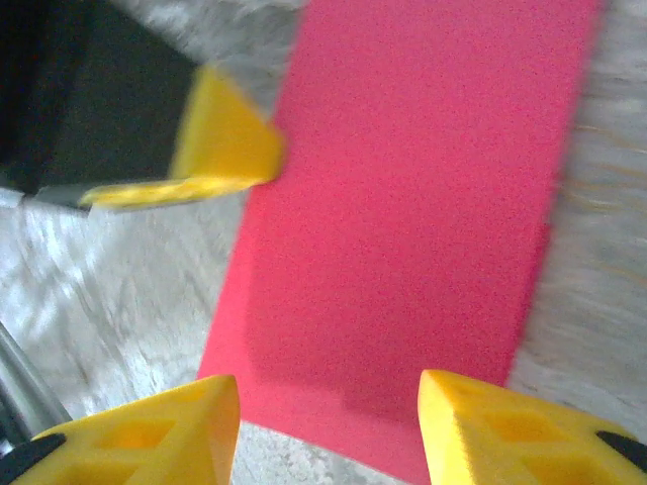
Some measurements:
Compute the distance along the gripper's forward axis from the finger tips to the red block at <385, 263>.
3.7 cm.

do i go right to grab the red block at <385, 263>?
Yes.

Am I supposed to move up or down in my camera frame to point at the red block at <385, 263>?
Up.

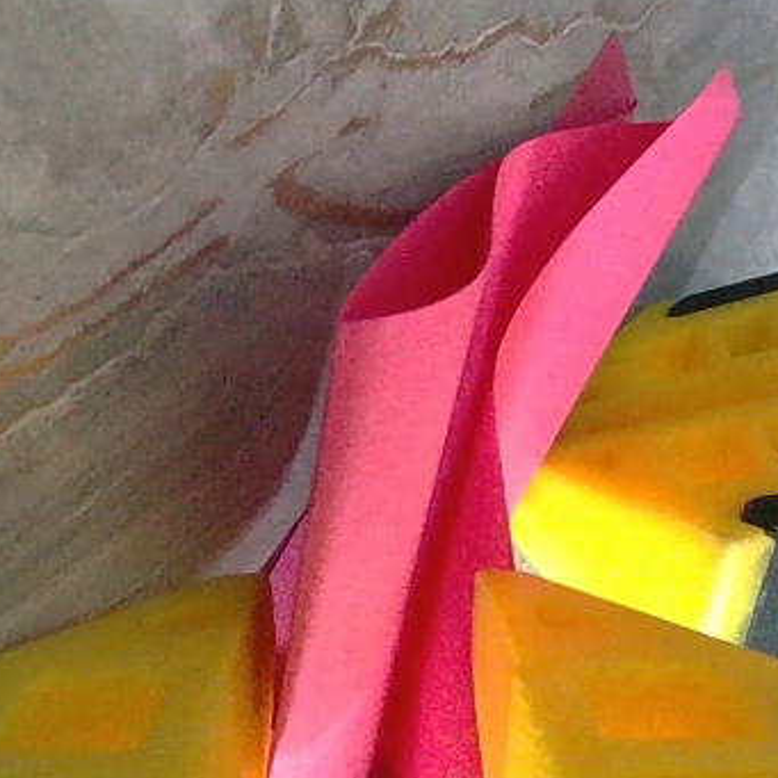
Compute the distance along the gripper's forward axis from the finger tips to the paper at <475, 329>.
1.3 cm.

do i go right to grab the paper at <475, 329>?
Yes.

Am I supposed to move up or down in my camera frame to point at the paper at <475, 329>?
Up.

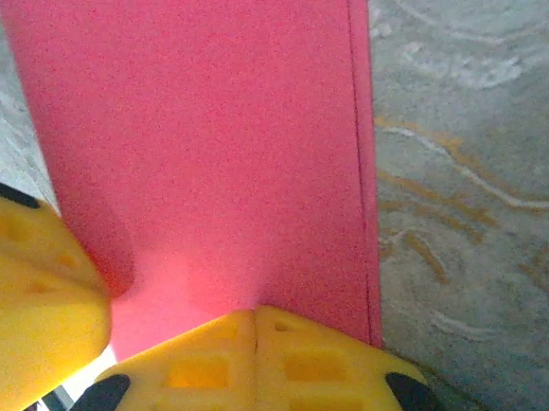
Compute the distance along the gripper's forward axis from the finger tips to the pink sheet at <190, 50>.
0.9 cm.

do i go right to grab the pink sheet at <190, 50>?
No.

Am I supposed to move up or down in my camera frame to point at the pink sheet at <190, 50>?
Up.

